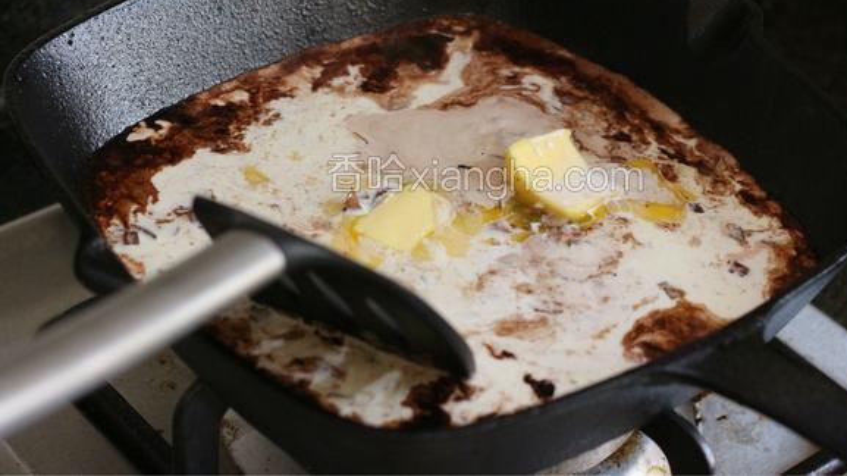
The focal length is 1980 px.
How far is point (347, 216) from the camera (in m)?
0.66
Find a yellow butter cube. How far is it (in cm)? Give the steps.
Position in the image: (552, 175)
Endpoints: (517, 141), (590, 212)
Span in pixels = sqrt((590 - 517)**2 + (212 - 141)**2) = 102 px
Real span ~ 3.4 cm
Distance from the camera = focal length * real span / span in pixels = 1980 * 3.4 / 102 = 66.0 cm
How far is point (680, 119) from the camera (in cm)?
70.7
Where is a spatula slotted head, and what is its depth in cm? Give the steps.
Position in the image: (348, 294)
Endpoints: (193, 206), (471, 365)
Span in pixels = sqrt((471 - 193)**2 + (365 - 206)**2) = 320 px
Real span ~ 9.1 cm
Distance from the camera = focal length * real span / span in pixels = 1980 * 9.1 / 320 = 56.3 cm
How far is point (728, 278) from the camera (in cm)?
64.0
